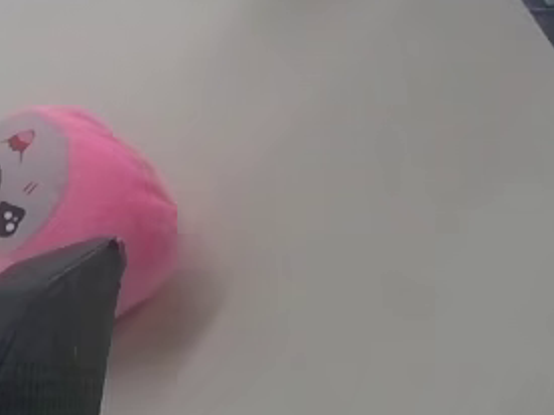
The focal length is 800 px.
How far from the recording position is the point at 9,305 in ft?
0.25

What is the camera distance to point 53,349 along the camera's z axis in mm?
77

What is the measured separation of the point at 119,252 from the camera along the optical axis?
104mm

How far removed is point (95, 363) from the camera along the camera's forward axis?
0.09m

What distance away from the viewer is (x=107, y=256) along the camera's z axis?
0.10m

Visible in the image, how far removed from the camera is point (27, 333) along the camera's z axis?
0.236 ft
